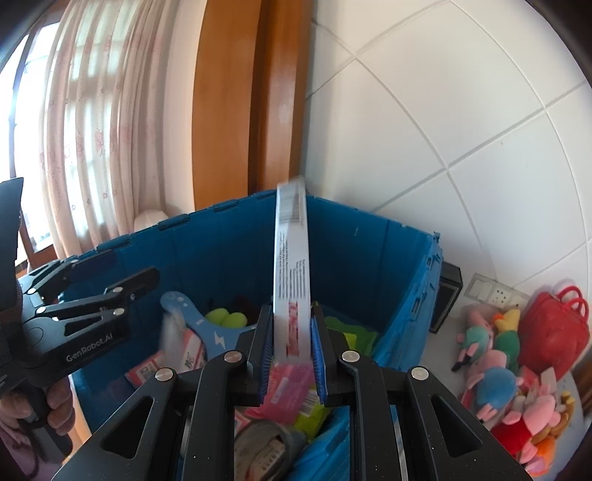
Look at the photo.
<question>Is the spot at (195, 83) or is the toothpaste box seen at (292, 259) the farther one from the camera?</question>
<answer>The spot at (195, 83)</answer>
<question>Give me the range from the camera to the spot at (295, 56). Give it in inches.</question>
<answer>18.0 inches</answer>
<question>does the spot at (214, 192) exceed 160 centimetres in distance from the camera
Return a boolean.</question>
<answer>False</answer>
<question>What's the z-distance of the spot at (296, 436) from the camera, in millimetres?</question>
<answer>196 millimetres</answer>
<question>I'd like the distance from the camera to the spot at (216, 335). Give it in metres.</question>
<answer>0.331 metres</answer>
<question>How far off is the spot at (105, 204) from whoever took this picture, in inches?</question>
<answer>35.3 inches</answer>
